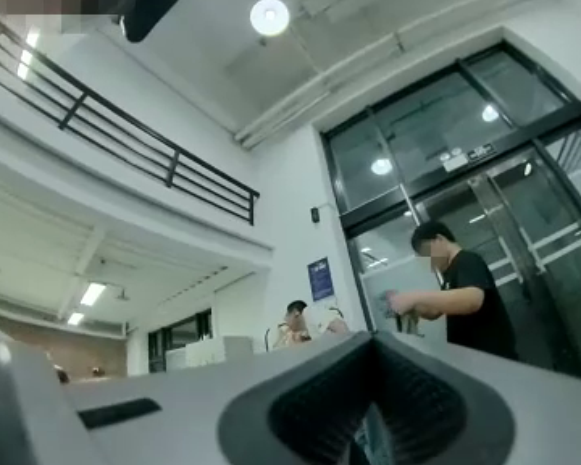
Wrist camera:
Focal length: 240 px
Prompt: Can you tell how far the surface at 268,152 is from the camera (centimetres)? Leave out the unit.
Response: 429.0

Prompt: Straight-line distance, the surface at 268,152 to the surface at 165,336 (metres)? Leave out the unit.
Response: 4.714

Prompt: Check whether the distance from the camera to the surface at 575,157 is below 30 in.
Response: No.

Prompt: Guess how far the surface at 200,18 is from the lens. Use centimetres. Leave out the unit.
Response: 300.5

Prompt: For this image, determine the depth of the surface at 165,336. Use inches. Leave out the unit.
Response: 219.3

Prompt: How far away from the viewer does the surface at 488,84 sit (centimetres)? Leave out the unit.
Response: 224.3

